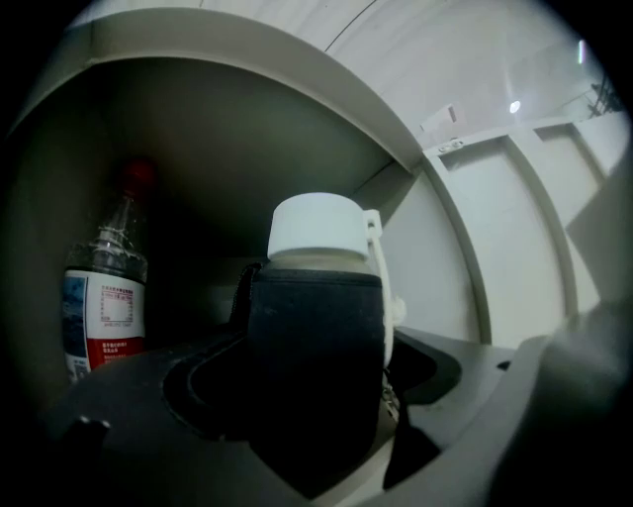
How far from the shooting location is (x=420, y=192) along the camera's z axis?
12.9 cm

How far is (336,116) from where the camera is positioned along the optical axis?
85 millimetres

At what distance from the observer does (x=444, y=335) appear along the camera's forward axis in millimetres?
111

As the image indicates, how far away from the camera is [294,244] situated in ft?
0.269

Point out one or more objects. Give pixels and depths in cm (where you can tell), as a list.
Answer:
- smooth white screw lid (316, 226): 8.0 cm
- clear plastic bottle (108, 288)
- cup (316, 337): 7.0 cm

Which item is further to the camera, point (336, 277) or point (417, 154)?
point (417, 154)

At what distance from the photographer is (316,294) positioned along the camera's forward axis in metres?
0.073

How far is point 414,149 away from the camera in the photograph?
0.105 meters

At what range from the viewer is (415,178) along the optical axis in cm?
13.1

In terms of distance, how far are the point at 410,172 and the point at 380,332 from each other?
154 millimetres

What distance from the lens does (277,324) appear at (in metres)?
0.073

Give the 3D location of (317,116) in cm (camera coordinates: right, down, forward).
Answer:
(-0.1, -9.9, 8.4)

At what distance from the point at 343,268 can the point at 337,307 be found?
21 millimetres

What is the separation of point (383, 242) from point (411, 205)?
5.3cm

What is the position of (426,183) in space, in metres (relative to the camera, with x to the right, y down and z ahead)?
(0.108, -0.072, 0.122)

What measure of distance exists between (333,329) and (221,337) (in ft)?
0.247
